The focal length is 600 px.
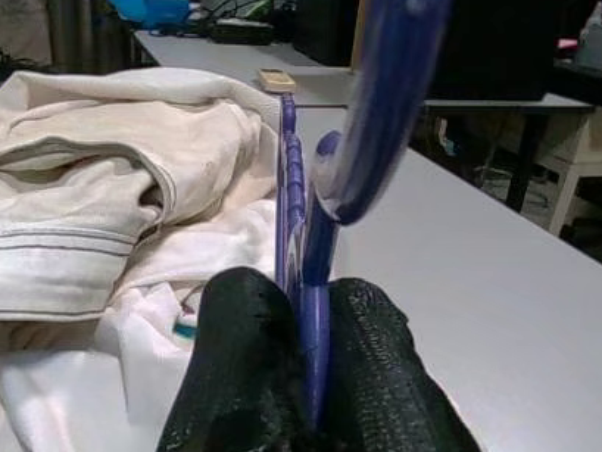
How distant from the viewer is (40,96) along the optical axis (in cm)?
40.1

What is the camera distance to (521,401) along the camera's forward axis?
297 millimetres

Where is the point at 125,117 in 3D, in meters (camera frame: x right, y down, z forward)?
(-0.108, -0.067, 0.361)

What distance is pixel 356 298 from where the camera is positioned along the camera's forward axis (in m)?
0.081

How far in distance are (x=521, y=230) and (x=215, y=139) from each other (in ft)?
0.899

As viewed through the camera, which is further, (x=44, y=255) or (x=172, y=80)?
(x=172, y=80)

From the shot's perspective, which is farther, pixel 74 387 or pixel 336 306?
pixel 74 387

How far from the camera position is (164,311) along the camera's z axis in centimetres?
24.9

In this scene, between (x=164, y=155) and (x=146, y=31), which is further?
(x=146, y=31)

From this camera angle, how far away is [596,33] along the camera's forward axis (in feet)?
3.451

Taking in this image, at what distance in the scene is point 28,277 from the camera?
19.9 centimetres

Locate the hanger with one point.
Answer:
[395,9]

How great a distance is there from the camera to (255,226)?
1.088 feet

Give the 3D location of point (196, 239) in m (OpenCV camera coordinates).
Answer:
(-0.051, 0.007, 0.288)

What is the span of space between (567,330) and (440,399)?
1.094 feet

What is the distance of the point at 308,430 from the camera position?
0.200ft

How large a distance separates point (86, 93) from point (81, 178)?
0.160 m

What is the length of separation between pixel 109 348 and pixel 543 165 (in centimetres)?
97.9
